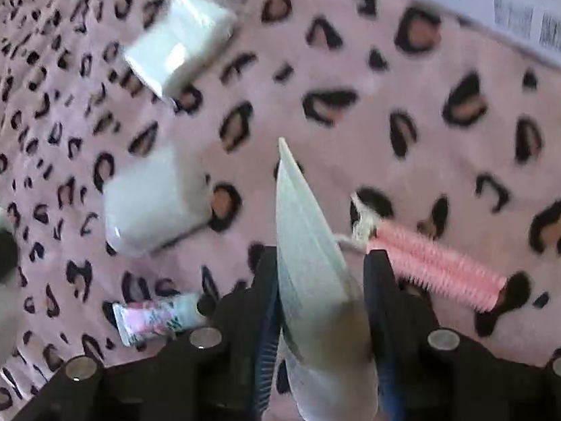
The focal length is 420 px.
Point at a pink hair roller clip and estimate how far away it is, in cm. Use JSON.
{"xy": [433, 262], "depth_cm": 22.1}
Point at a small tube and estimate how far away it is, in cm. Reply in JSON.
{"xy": [158, 318], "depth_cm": 27.9}
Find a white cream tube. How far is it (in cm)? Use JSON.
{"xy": [313, 276], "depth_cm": 10.4}
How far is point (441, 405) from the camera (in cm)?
6.4
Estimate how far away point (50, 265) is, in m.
0.350
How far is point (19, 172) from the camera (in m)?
0.406
